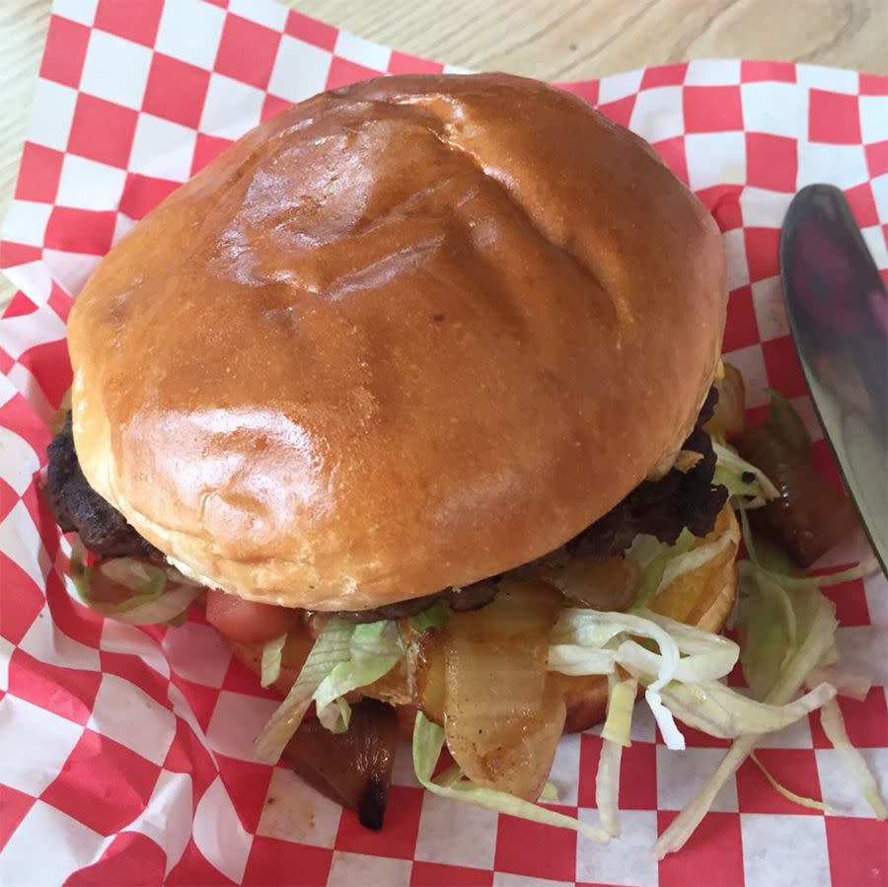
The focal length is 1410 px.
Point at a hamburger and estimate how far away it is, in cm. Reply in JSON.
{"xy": [419, 429], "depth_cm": 21.0}
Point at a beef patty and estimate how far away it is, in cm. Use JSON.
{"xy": [593, 541], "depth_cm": 23.1}
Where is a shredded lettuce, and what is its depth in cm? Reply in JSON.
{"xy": [748, 742], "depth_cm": 25.8}
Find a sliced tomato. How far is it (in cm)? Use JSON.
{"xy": [249, 618], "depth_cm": 25.6}
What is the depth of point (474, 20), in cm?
34.8
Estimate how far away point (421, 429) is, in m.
0.210
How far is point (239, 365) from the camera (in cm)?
21.4
